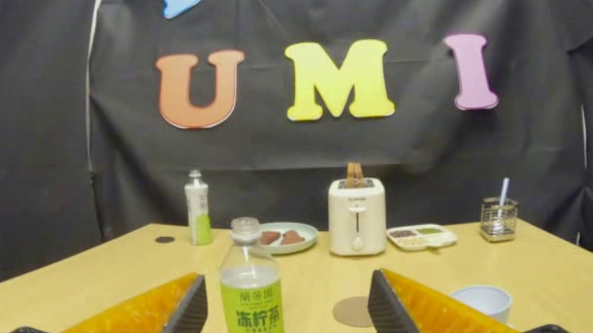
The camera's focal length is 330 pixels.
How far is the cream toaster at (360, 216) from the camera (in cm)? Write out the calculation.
True size ≈ 11.8 cm
Edges: (329, 217), (385, 216)
Apparent size = √((385 - 329)² + (217 - 216)²) = 56 px
Distance from the camera = focal length · true size / apparent size = 330 · 11.8 / 56 = 69.5 cm
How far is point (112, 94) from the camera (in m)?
1.011
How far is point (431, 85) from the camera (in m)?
0.971
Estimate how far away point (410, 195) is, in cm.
96.9
